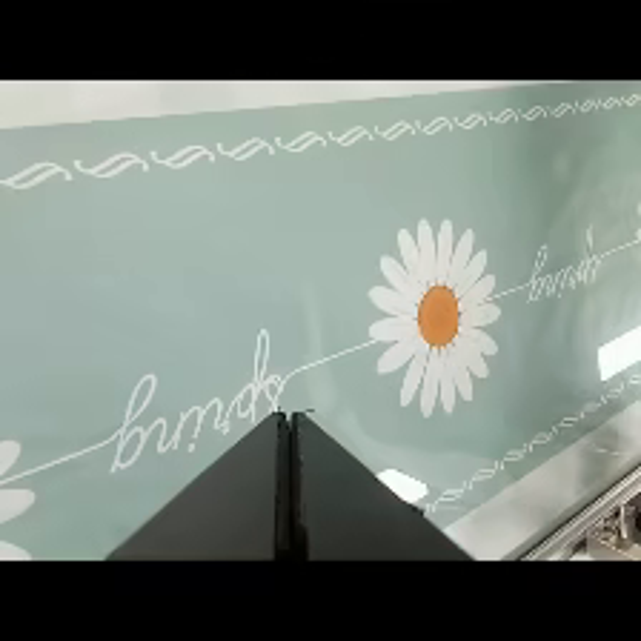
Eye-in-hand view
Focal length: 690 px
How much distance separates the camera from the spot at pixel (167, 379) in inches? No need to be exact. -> 12
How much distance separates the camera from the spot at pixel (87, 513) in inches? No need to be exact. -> 11
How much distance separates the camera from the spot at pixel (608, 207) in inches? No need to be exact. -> 21
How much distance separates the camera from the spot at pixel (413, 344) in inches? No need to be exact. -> 16
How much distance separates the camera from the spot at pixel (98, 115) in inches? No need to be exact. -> 11
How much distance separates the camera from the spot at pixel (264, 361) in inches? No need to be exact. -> 13
